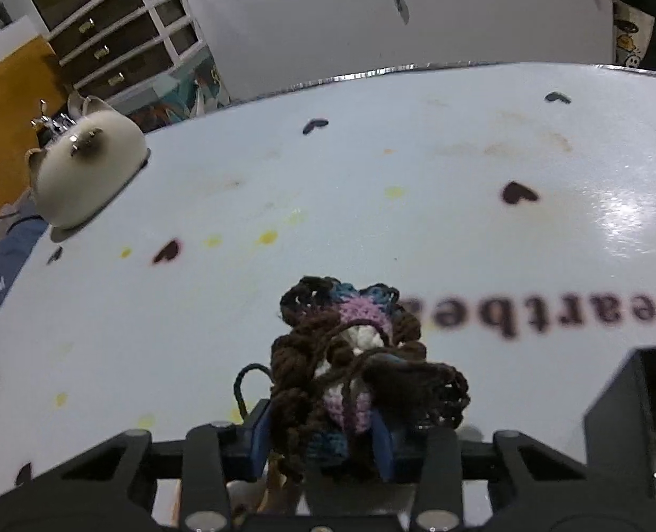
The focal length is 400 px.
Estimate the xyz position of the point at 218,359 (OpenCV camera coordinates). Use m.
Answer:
(-0.071, 0.059, 0.242)

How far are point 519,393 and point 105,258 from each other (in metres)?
0.390

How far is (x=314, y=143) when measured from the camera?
37.9cm

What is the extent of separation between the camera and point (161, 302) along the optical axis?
0.966 feet

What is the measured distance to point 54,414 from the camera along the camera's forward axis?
252 millimetres

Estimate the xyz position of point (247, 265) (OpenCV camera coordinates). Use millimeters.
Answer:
(-60, -1, 291)

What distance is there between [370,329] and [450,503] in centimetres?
7.8

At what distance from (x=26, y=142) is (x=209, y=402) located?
48.19 inches

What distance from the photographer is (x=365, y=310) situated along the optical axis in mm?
139

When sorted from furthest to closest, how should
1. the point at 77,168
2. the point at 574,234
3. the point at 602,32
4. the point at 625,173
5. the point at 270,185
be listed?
the point at 602,32 > the point at 77,168 > the point at 270,185 > the point at 625,173 > the point at 574,234

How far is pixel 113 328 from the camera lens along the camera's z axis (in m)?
0.293

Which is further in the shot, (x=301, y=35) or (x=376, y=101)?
(x=301, y=35)

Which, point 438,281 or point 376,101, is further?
point 376,101

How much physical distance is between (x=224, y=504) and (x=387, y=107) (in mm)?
402

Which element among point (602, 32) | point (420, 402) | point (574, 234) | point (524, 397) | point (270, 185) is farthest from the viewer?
point (602, 32)

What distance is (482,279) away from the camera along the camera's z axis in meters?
0.225

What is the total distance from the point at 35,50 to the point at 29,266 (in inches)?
41.77

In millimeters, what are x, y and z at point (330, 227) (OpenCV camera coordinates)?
(2, -29, 291)

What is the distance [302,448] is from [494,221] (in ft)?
0.665

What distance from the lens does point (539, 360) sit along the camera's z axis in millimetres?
182

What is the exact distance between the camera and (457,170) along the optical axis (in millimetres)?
296

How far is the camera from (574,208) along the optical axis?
0.239 metres

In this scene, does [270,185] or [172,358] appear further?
[270,185]
